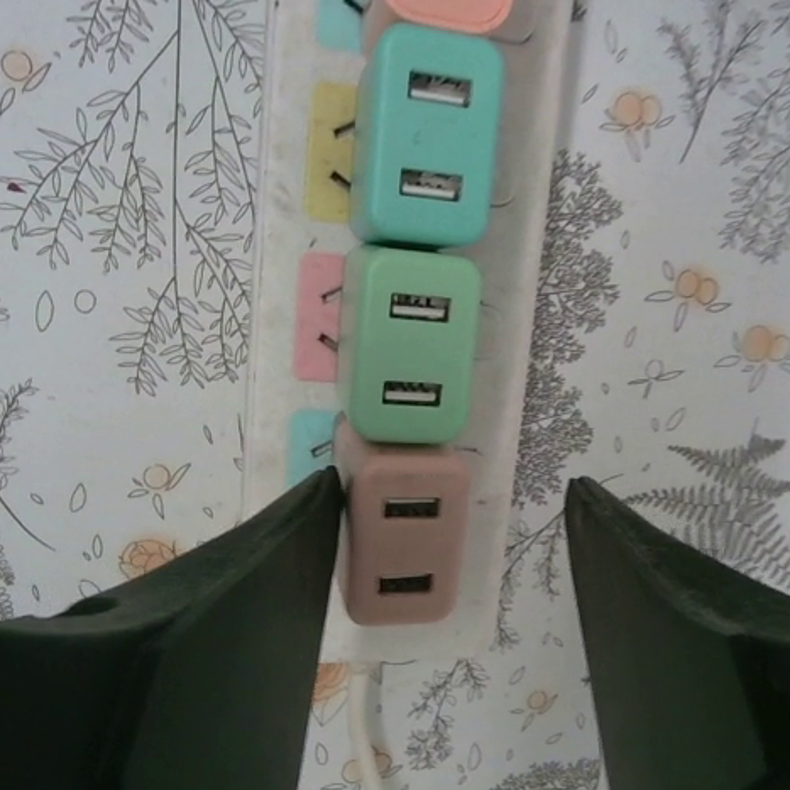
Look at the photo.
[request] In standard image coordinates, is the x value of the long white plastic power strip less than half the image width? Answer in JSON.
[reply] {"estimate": "no"}
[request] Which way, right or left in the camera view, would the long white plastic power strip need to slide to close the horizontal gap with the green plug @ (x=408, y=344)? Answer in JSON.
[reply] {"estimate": "left"}
